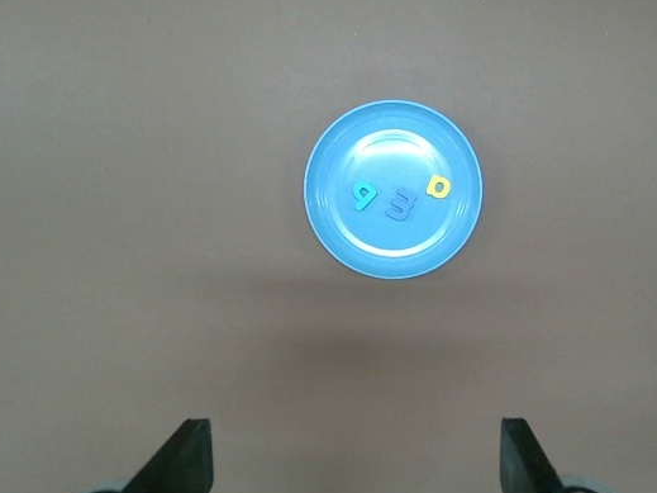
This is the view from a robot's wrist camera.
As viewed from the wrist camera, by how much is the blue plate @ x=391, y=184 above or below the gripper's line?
0.095m up
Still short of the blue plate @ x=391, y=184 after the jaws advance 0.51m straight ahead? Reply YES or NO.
NO
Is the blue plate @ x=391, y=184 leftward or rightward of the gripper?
right
